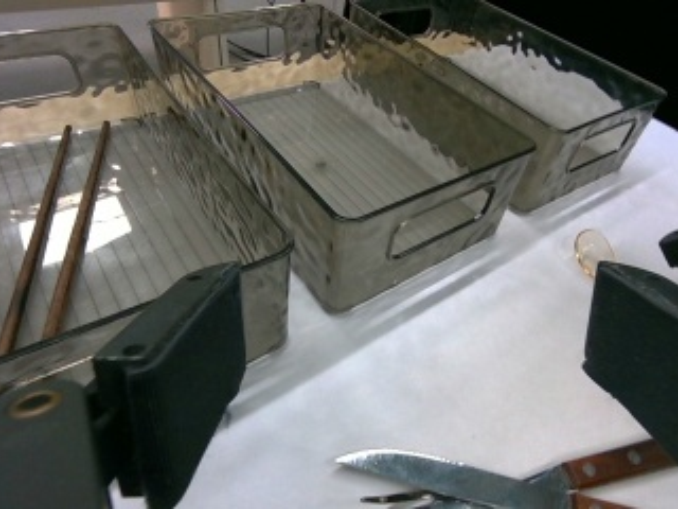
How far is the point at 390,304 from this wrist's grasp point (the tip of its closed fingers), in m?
0.171

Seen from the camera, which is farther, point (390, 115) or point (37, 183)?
point (390, 115)

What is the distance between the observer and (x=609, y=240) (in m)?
0.338

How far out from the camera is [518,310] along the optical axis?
284 millimetres

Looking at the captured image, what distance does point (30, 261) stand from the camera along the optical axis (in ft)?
0.899

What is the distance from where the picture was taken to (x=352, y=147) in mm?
393

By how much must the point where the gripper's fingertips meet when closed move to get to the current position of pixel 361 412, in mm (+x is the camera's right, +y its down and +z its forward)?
(-8, 72, 120)

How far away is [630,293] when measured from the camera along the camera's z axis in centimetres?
7.9

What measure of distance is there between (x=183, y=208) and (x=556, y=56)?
372 millimetres

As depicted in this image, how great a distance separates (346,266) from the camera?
0.790 ft

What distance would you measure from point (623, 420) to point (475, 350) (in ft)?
0.285

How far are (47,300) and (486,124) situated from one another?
28.6 cm

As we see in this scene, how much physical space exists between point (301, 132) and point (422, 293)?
0.194 m

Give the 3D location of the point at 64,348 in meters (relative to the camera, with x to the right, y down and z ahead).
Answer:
(-0.094, 0.032, 0.166)

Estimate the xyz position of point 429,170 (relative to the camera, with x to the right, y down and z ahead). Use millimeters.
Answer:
(75, -69, 374)

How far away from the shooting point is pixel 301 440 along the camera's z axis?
0.724 ft

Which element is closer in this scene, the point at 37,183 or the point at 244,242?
the point at 244,242

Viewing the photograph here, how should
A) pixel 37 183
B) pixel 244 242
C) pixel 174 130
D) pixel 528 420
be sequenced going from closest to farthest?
pixel 528 420, pixel 244 242, pixel 174 130, pixel 37 183

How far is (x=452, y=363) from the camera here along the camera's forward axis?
25.4 cm

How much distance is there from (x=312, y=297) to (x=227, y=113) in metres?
0.124

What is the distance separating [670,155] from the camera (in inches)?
17.26

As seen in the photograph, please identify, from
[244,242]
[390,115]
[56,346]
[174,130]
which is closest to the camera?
[56,346]

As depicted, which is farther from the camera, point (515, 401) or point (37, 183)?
point (37, 183)

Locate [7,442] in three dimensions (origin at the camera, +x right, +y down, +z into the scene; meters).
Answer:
(-0.038, 0.022, 0.056)

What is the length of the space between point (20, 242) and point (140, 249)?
69mm

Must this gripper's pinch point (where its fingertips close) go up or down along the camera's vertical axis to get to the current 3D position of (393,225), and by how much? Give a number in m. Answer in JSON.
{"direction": "up", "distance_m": 0.022}

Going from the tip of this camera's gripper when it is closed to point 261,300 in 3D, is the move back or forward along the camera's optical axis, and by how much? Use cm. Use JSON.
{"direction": "forward", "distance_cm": 10.1}
